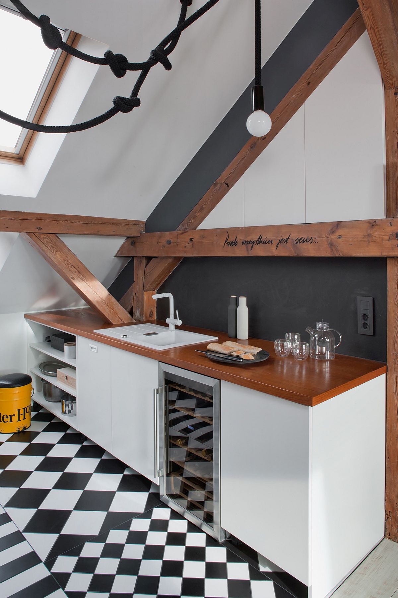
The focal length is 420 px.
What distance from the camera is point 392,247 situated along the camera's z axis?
176cm

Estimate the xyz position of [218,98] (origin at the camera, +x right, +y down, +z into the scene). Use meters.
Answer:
(0.12, -1.20, 2.51)

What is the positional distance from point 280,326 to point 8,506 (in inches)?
68.6

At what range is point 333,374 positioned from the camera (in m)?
1.73

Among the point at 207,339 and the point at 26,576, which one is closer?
the point at 26,576

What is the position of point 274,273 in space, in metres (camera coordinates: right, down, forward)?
(0.43, -0.15, 2.41)

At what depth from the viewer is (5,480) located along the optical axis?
2416 mm

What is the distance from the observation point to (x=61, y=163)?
7.97 feet

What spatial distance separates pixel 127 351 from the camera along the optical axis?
2400mm

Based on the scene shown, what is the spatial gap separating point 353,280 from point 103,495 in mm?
1735

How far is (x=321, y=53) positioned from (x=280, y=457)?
74.2 inches

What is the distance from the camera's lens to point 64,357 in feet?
10.2

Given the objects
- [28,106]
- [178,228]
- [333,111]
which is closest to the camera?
[333,111]

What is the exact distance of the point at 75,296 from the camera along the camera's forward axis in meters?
3.71

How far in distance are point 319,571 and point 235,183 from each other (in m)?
1.97

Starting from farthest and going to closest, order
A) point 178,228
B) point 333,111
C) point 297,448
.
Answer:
1. point 178,228
2. point 333,111
3. point 297,448

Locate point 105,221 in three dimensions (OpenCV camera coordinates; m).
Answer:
(-0.67, -0.56, 3.02)

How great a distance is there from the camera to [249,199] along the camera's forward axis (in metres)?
2.40

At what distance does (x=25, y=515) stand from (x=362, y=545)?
1.60 m

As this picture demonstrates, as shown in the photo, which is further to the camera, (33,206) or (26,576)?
(33,206)

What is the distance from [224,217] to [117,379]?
118 centimetres

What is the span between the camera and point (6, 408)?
3023 mm

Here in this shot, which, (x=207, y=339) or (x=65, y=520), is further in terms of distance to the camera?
(x=207, y=339)
